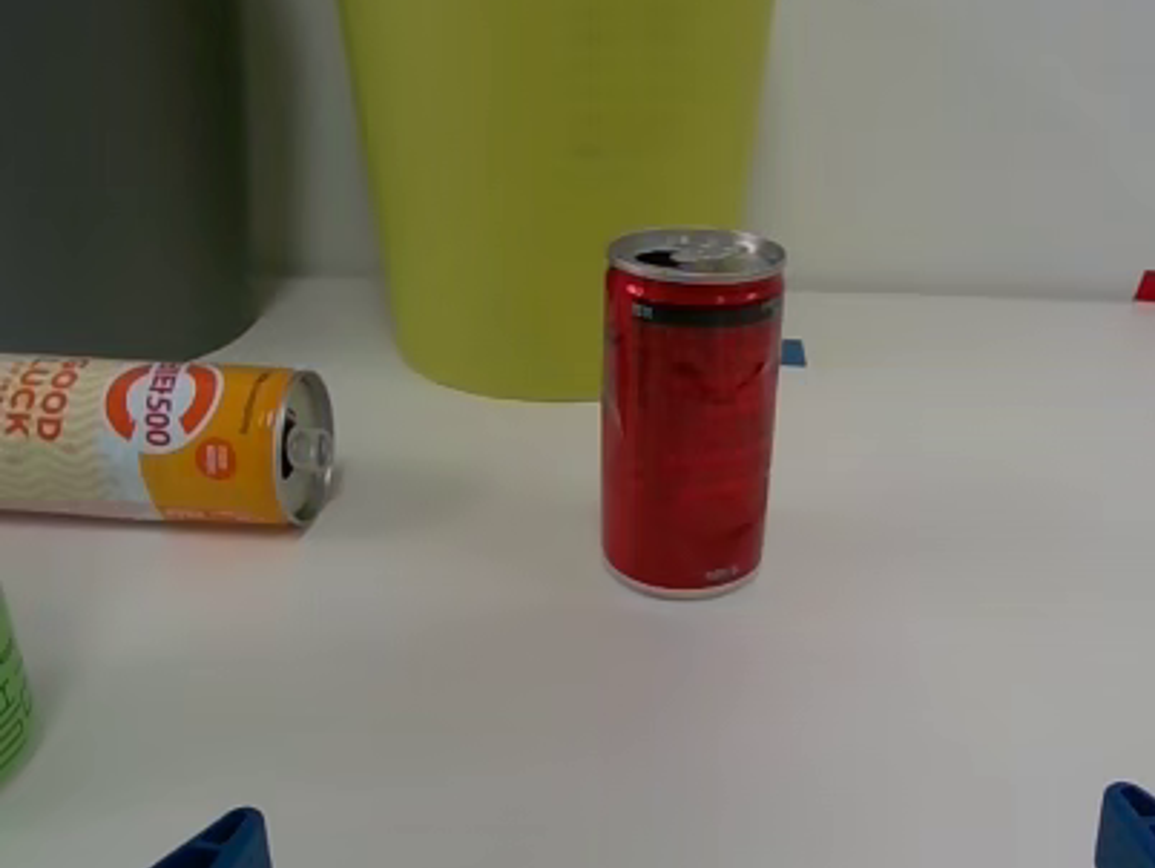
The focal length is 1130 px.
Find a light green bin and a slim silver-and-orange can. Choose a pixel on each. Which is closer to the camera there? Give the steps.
Light green bin: at (550, 76), depth ~ 42.4 cm
Slim silver-and-orange can: at (156, 438), depth ~ 35.4 cm
Depths: 35.4 < 42.4
Answer: slim silver-and-orange can
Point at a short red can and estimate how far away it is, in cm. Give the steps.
Position in the image: (693, 415)
Opposite edges: (681, 596), (697, 229)
Size in the image = sqrt((697 - 681)**2 + (596 - 229)**2) = 367 px
Physical size ~ 11.3 cm
Depth = focal length * physical size / size in the image = 1130 * 11.3 / 367 = 34.8 cm
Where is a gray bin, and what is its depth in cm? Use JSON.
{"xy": [113, 64], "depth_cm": 44.5}
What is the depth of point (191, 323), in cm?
51.6
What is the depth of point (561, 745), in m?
0.293
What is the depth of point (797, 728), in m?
0.304
